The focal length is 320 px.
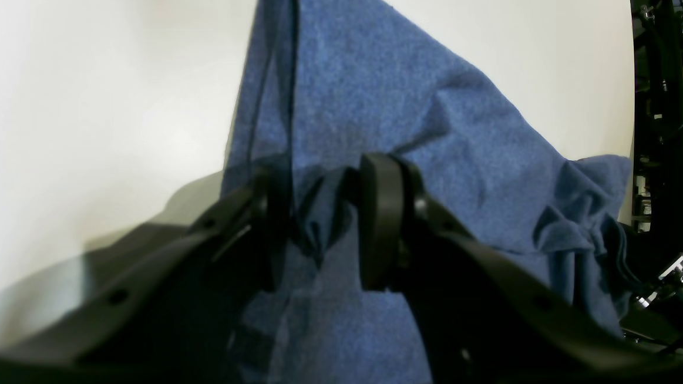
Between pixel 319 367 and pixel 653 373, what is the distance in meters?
0.103

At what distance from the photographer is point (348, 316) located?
0.415ft

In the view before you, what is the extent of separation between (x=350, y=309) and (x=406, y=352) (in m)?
0.037

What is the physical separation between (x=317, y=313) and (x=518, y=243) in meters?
0.148

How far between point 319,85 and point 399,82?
3.9 cm

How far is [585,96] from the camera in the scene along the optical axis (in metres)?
0.307

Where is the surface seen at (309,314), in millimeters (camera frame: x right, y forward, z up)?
(-12, 119, -46)

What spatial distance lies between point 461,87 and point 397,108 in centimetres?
4.3

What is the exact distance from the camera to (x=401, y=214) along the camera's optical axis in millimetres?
89

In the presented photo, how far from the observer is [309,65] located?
4.59 inches

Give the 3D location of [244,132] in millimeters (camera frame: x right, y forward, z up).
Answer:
(-34, 113, 21)

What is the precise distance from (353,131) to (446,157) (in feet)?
0.172

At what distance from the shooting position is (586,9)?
0.956ft

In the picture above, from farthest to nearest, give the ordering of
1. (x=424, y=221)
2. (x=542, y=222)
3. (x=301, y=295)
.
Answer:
(x=542, y=222) > (x=301, y=295) > (x=424, y=221)

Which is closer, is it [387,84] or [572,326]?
[572,326]

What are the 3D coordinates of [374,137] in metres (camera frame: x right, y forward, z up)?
(0.014, 0.136, 0.023)

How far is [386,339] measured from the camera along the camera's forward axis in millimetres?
136

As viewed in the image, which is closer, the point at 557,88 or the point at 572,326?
the point at 572,326

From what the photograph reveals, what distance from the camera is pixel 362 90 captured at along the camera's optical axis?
130 millimetres

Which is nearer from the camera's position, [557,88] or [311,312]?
[311,312]

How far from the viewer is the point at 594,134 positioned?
32.7 centimetres

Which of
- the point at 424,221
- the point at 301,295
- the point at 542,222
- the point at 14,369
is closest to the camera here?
the point at 14,369

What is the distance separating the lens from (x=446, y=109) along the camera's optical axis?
0.505 feet
